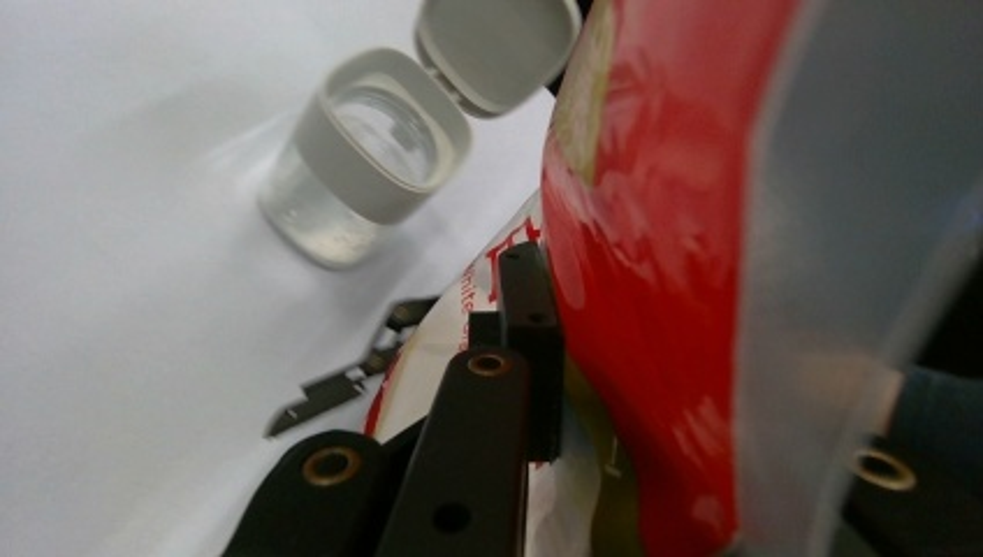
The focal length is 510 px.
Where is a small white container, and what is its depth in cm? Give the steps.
Position in the image: (374, 172)
Edge pixels: (364, 54), (465, 156)
Span in pixels = √((465 - 364)² + (156 - 54)²) = 144 px
Physical span ≈ 7.1 cm
Distance = focal length · physical span / span in pixels = 510 · 7.1 / 144 = 25.1 cm
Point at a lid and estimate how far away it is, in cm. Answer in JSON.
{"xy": [497, 42], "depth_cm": 25.3}
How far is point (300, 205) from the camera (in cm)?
26.8
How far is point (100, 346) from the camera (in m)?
0.224
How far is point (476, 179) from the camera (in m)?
0.412
